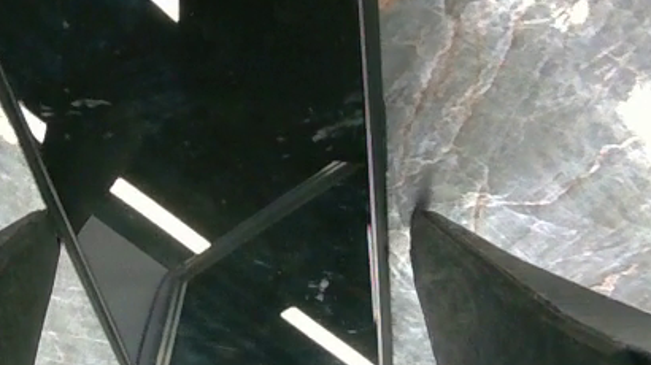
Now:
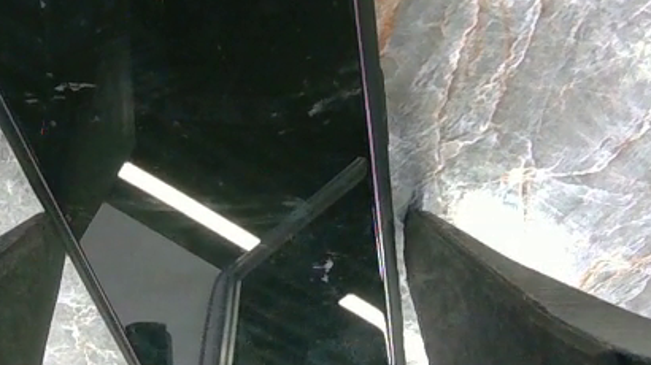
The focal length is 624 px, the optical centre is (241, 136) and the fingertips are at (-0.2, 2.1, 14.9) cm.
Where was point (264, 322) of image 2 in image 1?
[205, 327]
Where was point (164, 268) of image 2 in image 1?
[117, 264]
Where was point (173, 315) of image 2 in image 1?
[120, 310]
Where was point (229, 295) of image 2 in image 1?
[173, 296]
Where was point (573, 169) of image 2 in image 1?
[525, 199]
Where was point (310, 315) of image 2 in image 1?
[253, 323]
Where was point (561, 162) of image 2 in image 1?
[514, 191]
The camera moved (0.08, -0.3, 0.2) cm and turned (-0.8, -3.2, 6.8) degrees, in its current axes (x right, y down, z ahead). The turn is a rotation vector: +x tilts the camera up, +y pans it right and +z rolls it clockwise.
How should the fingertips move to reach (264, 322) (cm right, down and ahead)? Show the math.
In image 1: (205, 327)
Lens distortion: small
Without the rotation = (205, 327) rotated by (0.8, 3.2, -6.8) degrees = (262, 318)
Parallax in y = 318 − 322 = -4 px, too small to triangulate
Estimated depth ≈ 16.1 cm
Right of the camera = (x − centre x) × depth ÷ focal length = (264 − 241) × 16.1 ÷ 624 = 0.6 cm
Down from the camera = (y − centre y) × depth ÷ focal length = (322 − 136) × 16.1 ÷ 624 = 4.8 cm
Offset = (right, down, depth) − fingertips = (0.6, 4.8, 16.1) − (-0.2, 2.1, 14.9) = (0.8, 2.7, 1.2) cm
Between the fingers? no
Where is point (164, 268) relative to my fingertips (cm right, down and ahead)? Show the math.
In image 1: (117, 264)
Lens distortion: small
Without the rotation = (117, 264) rotated by (0.8, 3.2, -6.8) degrees = (168, 265)
Parallax in x = 168 − 164 = 4 px, too small to triangulate
Estimated depth ≈ 15.2 cm
Right of the camera = (x − centre x) × depth ÷ focal length = (164 − 241) × 15.2 ÷ 624 = -1.9 cm
Down from the camera = (y − centre y) × depth ÷ focal length = (268 − 136) × 15.2 ÷ 624 = 3.2 cm
Offset = (right, down, depth) − fingertips = (-1.9, 3.2, 15.2) − (-0.2, 2.1, 14.9) = (-1.7, 1.1, 0.3) cm
Between the fingers? yes
